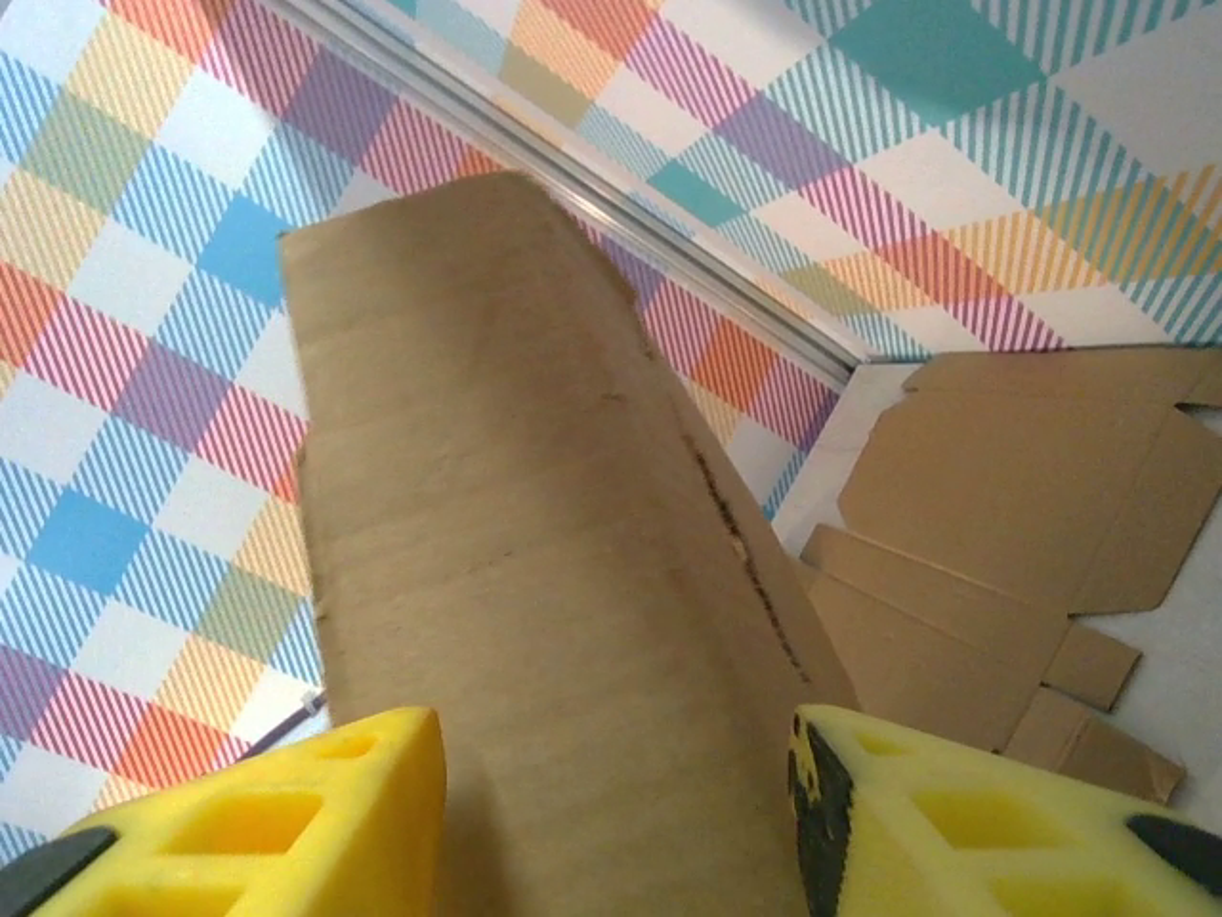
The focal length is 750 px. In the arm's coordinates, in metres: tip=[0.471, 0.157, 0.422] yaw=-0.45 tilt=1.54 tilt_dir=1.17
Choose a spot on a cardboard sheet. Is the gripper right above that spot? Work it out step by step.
Cardboard sheet: pixel (548, 564)
Spot straight below the gripper: (682, 778)
Offset right in the picture ≈ -0.001 m
Offset up in the picture ≈ 0.027 m
Picture right, in the arm's axes = (cos(yaw), sin(yaw)) = (cos(-0.45), sin(-0.45)) = (0.900, -0.435)
Picture up, in the arm's axes = (-sin(yaw), cos(yaw)) = (0.435, 0.900)
Move = offset right × picture right + offset up × picture up = -0.001 × (0.900, -0.435) + 0.027 × (0.435, 0.900) = (0.011, 0.025) m
Goal = tip + move = (0.471, 0.157) + (0.011, 0.025) = (0.482, 0.182) m
Distance to move = √(0.011² + 0.025²) = 0.027 m
Lined up (within 0.02 m)? 0.027 ≥ 0.02, so no
